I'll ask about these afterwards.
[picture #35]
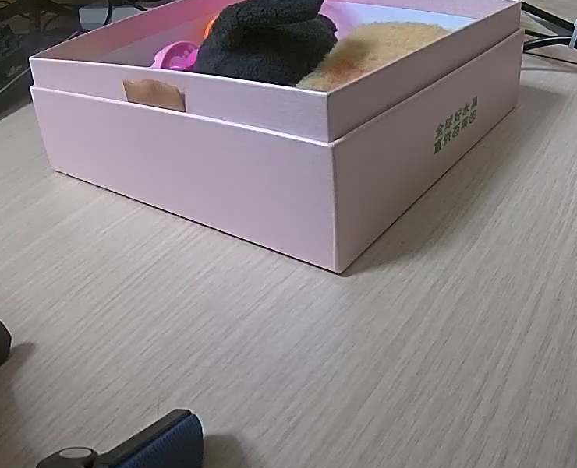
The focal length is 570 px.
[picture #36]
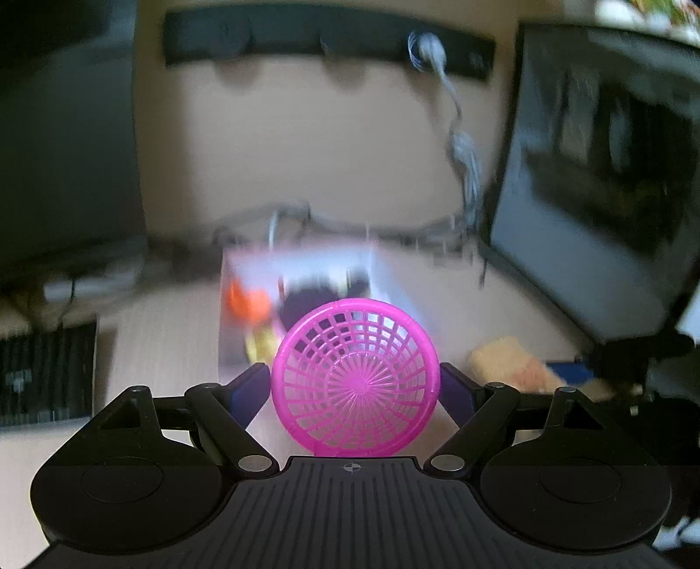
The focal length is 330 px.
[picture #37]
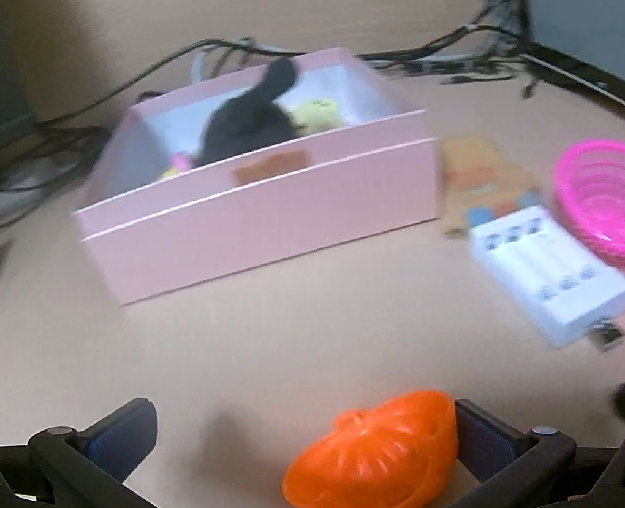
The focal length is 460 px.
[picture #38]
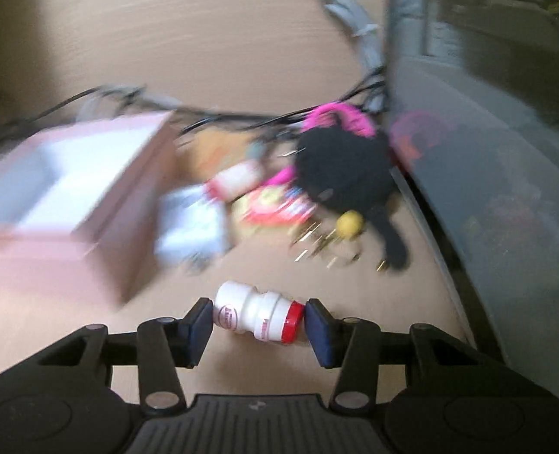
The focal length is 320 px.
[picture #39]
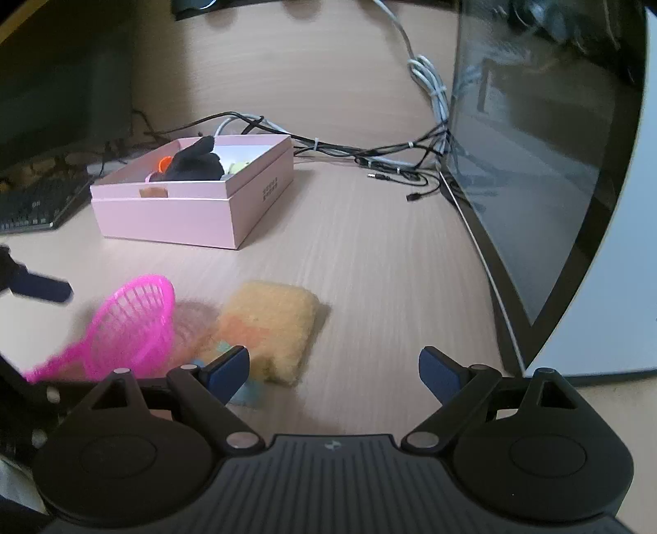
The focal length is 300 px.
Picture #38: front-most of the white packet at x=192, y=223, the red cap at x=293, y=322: red cap
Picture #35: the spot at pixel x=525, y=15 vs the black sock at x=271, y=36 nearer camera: black sock at x=271, y=36
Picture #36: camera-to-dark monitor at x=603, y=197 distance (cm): 29.5
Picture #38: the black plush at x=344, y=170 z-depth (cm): 23.7
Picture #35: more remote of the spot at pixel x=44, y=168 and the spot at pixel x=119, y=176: spot at pixel x=44, y=168
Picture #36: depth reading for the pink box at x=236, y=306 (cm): 33.1
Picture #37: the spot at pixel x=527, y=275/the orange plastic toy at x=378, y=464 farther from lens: spot at pixel x=527, y=275
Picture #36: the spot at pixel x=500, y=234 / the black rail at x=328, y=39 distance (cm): 38.7
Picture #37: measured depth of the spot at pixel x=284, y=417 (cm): 17.7
